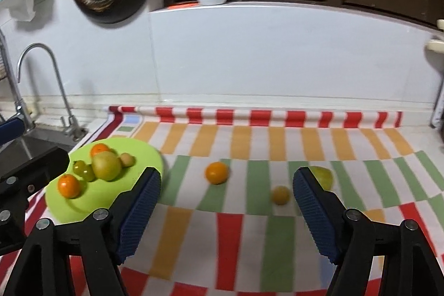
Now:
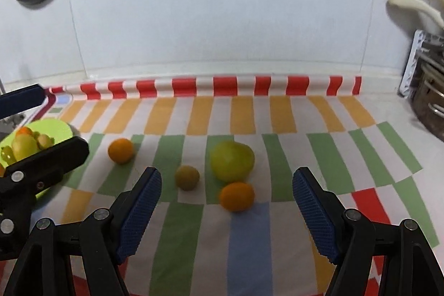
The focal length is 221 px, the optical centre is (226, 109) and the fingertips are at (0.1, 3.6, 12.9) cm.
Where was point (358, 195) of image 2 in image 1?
[402, 208]
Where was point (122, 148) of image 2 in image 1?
[219, 170]
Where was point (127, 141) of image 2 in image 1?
[222, 164]
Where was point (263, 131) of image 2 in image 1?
[329, 158]
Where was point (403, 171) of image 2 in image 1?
[434, 189]
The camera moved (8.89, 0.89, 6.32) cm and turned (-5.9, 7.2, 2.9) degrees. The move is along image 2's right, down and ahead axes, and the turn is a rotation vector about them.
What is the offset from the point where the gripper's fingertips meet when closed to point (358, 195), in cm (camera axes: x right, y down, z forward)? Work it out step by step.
Same point in image 1: (402, 208)
Lens distortion: too large to triangulate
Depth ≈ 21.8 cm
Right of the camera ≈ 15.9 cm
Down from the camera ≈ 10.4 cm
From the fingertips = (right, down, depth) − fingertips = (15.9, 10.4, 21.8) − (0.1, 3.6, 12.9) = (15.8, 6.8, 8.9) cm
Is that point where the fingertips would close? no
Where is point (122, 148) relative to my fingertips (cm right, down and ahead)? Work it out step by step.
Same point in image 1: (219, 170)
Lens distortion: too large to triangulate
Depth ≈ 26.3 cm
Right of the camera ≈ -13.6 cm
Down from the camera ≈ 5.0 cm
From the fingertips = (right, down, depth) − fingertips = (-13.6, 5.0, 26.3) − (0.1, 3.6, 12.9) = (-13.7, 1.4, 13.4) cm
Is that point where the fingertips would close? no
